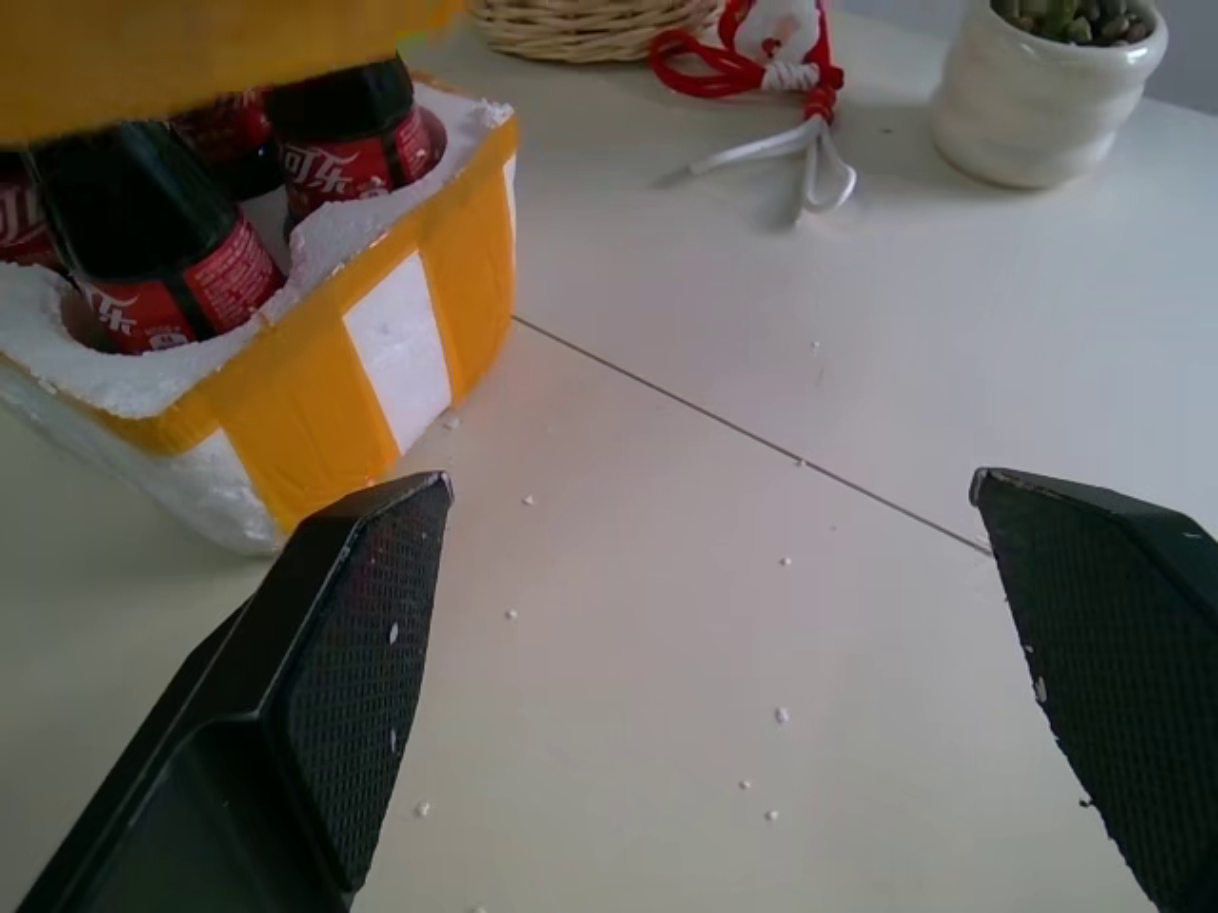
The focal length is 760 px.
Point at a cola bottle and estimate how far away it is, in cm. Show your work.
Pixel: (172, 267)
Edges: (71, 273), (221, 189)
Size in the image = sqrt((221 - 71)^2 + (273 - 189)^2) = 172 px
True size ≈ 4.3 cm
Depth = focal length * true size / size in the image = 760 * 4.3 / 172 = 19.0 cm
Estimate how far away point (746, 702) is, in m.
0.243
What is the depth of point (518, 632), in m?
0.256
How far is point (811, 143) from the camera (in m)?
0.441
